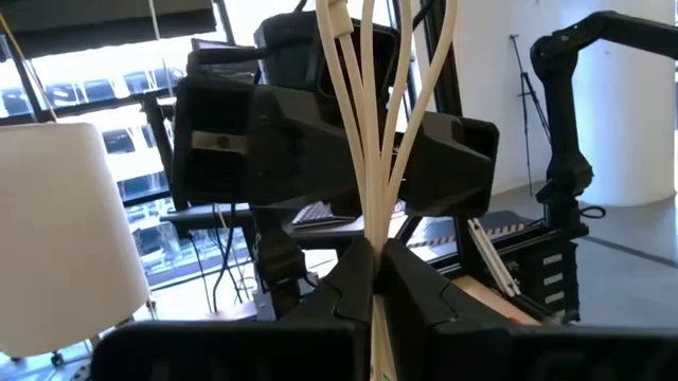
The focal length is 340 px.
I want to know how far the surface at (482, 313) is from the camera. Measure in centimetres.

Seen from the camera, the surface at (482, 313) lies at a depth of 6.2cm.

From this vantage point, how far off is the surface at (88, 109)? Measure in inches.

The surface at (88, 109) is at a depth of 109.8in.

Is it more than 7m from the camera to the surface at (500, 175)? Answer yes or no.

no

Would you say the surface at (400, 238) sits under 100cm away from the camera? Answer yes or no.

yes

